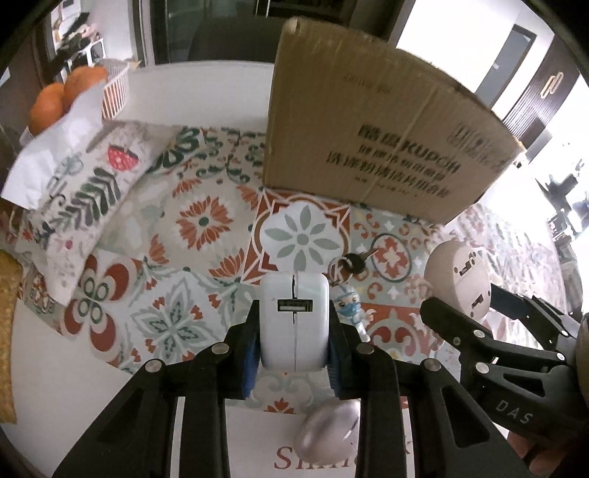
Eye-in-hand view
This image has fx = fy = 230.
Could you estimate how far the point at column 233, row 296 is from the camera? Tell me briefly.
I'd estimate 175 millimetres.
Does the point at column 152, row 138 or the point at column 158, row 160 sit farther from the camera? Tell me briefly.
The point at column 158, row 160, it's more distant.
what is distance of the point at column 356, row 78 to the camera
Tell me briefly.
It's roughly 110 millimetres from the lens.
I'd like to know which is nearer the camera: the point at column 463, row 122 or the point at column 327, row 303. Tell me briefly.
I'd say the point at column 327, row 303.
camera to the point at column 459, row 359 distance pls
Tell me briefly.
It's roughly 83 millimetres from the lens.
